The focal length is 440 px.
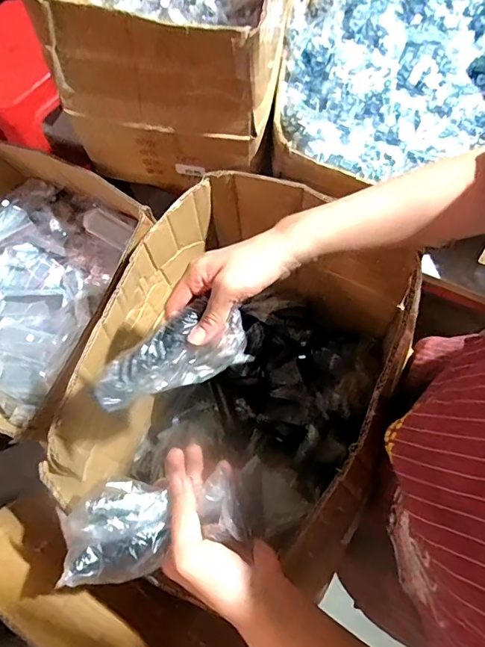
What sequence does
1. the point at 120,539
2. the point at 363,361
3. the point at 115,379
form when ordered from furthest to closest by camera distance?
the point at 363,361 → the point at 115,379 → the point at 120,539

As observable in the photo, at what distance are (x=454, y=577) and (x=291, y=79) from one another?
1.806ft

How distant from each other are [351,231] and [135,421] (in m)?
0.47

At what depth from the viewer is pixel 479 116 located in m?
0.54

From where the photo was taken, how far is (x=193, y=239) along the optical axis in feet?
2.01

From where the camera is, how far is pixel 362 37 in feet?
1.81

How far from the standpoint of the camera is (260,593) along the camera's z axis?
1.089 feet

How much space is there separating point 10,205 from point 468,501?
0.71 metres

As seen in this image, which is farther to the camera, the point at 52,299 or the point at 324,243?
the point at 52,299

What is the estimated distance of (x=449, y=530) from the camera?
0.853 feet

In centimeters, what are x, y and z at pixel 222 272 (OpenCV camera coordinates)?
(-1.8, -4.6, 39.3)

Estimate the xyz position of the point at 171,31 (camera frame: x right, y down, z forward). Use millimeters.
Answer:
(-70, -285, 426)

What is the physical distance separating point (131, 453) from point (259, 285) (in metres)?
0.42

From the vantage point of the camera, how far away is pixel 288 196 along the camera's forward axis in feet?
1.81

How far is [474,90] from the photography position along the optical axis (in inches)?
22.14

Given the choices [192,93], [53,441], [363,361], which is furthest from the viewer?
[363,361]

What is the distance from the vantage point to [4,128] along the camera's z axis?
1.13 metres

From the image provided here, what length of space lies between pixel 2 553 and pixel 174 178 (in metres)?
0.48

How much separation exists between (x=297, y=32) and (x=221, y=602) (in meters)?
0.61

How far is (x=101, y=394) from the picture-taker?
381 mm

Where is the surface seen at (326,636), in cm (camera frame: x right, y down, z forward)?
(6.5, 24.3, 33.8)

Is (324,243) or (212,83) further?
(212,83)
